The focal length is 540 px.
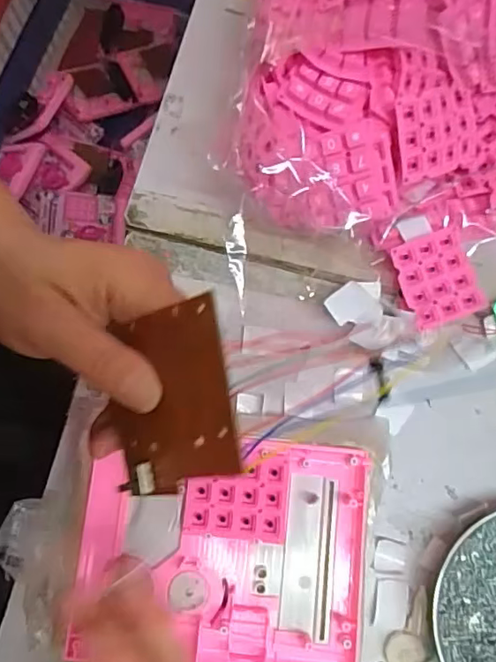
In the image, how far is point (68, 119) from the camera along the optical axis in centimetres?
112.8

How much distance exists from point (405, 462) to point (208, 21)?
0.373 metres

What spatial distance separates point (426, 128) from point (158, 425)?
0.250 m

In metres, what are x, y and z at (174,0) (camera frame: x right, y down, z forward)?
(-0.149, -0.661, 1.158)

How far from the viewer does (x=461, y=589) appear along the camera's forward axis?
0.325 m

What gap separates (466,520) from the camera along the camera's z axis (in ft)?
1.077

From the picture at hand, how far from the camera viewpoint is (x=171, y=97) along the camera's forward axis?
427 mm

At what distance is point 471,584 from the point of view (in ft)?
1.068

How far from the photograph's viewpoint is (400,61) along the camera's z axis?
0.328m

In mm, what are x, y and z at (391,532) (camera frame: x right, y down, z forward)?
(94, 134, 340)

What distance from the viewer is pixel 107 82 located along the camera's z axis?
1.216 m

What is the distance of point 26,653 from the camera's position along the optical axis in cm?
32.3

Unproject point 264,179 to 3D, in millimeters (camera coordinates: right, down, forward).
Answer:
(10, -89, 335)

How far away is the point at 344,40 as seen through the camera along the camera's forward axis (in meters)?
0.326
